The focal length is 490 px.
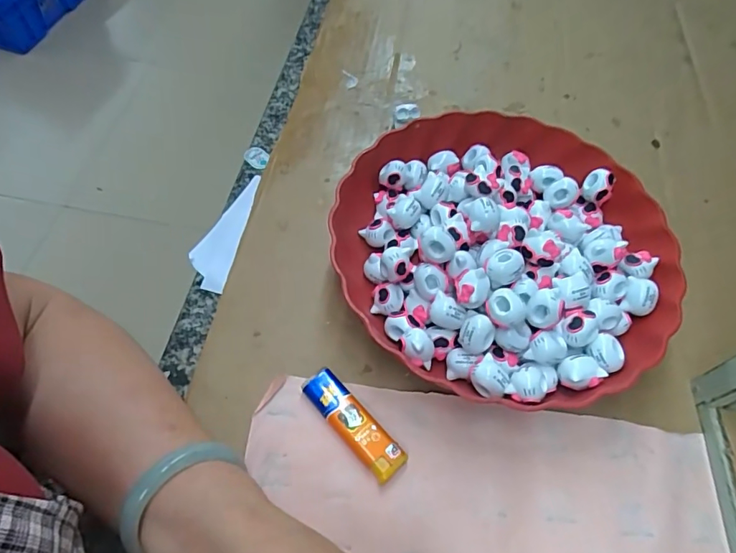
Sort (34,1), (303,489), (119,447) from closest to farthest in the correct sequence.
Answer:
1. (119,447)
2. (303,489)
3. (34,1)

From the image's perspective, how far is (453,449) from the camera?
1.029 ft

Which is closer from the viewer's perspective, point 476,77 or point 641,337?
point 641,337

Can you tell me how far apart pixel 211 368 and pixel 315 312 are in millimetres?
81

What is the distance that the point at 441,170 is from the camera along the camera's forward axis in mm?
410

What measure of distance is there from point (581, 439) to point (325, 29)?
47.7 centimetres

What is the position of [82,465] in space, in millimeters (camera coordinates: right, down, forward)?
(-152, 101, 263)

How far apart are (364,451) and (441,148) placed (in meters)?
0.253

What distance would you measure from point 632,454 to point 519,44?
42.4 centimetres

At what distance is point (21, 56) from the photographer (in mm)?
1743

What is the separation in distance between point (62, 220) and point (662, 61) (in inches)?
56.79

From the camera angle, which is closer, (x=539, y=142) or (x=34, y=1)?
(x=539, y=142)

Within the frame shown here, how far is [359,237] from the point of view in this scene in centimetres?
38.4

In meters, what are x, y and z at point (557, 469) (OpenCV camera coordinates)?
(0.121, 0.123, 0.315)

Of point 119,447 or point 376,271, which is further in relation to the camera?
point 376,271

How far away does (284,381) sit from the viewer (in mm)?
333

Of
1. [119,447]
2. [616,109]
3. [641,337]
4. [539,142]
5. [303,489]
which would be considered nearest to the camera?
[119,447]

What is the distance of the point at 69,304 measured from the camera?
1.054 ft

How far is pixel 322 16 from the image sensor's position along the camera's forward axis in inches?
22.43

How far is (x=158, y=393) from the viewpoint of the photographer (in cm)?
28.6

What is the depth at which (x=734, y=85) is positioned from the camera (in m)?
0.537

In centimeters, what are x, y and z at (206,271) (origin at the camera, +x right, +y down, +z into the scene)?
(-12.4, -0.4, 37.8)

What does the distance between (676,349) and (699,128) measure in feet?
0.861
